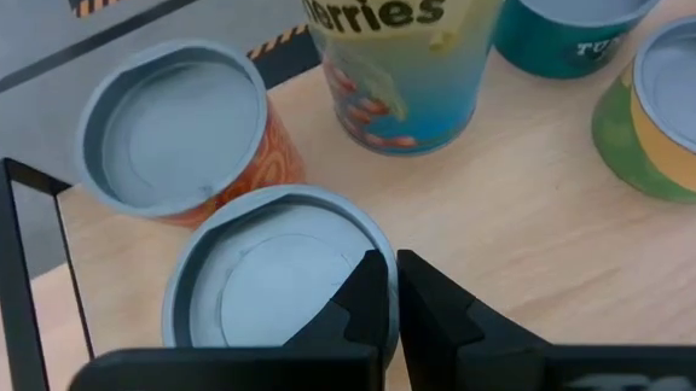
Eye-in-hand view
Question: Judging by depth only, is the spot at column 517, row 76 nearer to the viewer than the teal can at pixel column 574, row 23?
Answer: no

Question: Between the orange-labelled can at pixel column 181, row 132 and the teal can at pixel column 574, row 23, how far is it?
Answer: 15 cm

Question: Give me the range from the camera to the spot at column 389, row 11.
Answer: 10 cm

